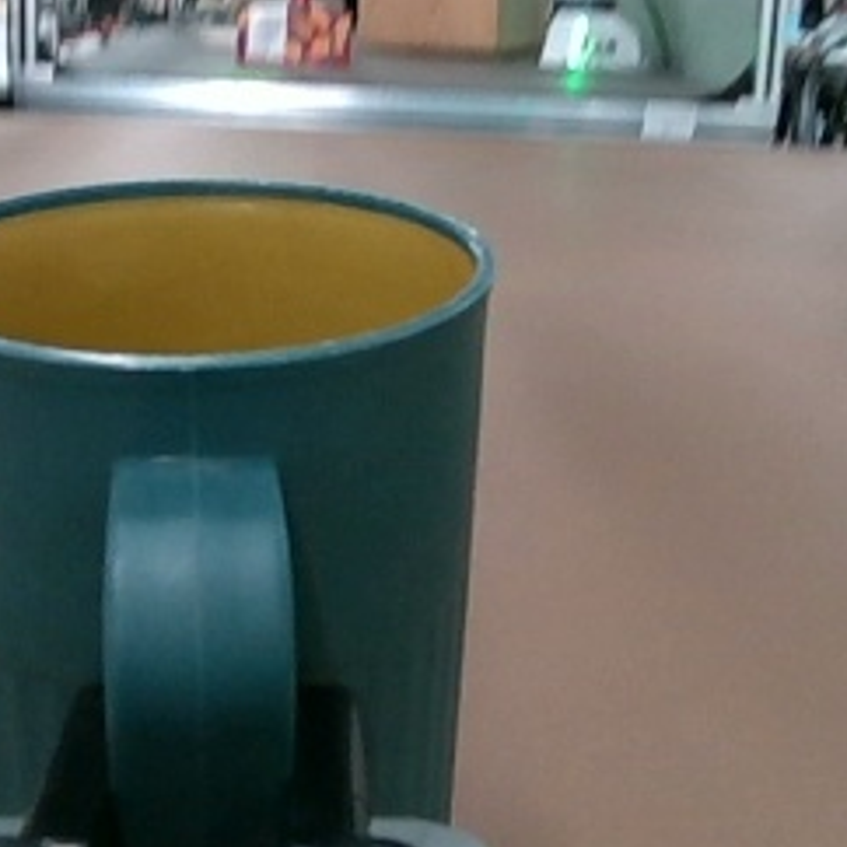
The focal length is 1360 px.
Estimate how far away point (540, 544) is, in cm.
42.2
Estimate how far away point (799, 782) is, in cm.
29.6
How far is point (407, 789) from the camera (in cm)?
16.2
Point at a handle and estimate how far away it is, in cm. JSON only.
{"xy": [197, 614], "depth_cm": 12.2}
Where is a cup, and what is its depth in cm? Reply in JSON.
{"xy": [190, 397], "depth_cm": 13.8}
